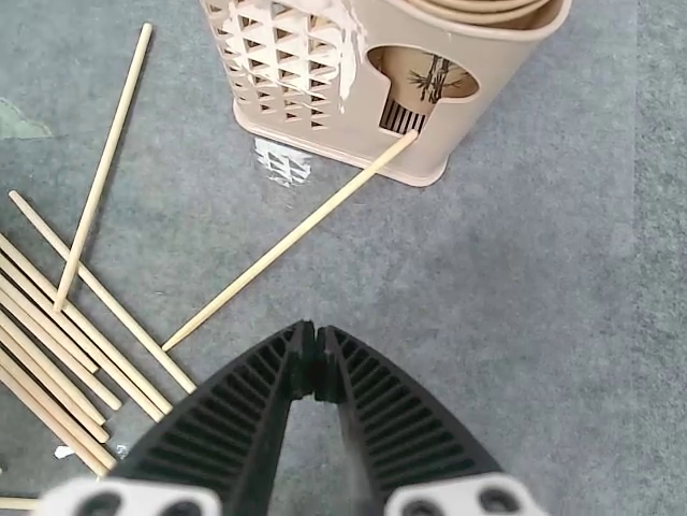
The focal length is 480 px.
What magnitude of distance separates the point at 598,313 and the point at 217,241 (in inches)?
9.76

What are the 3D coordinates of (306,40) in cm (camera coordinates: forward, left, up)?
(20.6, 2.0, 9.2)

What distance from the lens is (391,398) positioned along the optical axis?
0.334 ft

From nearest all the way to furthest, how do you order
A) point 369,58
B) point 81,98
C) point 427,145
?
point 369,58, point 427,145, point 81,98

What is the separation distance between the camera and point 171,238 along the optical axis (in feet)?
0.985

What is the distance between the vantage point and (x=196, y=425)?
0.090 metres

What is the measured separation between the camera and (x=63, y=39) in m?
0.318

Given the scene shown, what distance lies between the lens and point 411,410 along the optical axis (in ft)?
0.320

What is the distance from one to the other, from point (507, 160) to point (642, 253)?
10.9 cm

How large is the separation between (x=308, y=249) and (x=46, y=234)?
157mm

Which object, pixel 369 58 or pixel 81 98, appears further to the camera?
pixel 81 98

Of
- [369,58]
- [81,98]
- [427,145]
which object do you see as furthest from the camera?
[81,98]

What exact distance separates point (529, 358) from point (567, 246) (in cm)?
7.8

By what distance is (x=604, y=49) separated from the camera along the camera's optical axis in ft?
1.153

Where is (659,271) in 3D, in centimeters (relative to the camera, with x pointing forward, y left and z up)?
(32.3, -20.3, -0.9)

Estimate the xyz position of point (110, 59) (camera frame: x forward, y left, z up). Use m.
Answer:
(0.318, 0.160, 0.130)

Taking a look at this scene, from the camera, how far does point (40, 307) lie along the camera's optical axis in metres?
0.285

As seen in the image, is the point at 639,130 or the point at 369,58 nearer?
the point at 369,58

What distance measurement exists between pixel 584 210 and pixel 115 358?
309mm

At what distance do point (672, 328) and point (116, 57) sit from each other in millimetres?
404

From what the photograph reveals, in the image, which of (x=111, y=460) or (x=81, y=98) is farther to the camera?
(x=81, y=98)

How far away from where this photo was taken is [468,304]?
1.011ft

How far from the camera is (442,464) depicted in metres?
0.084
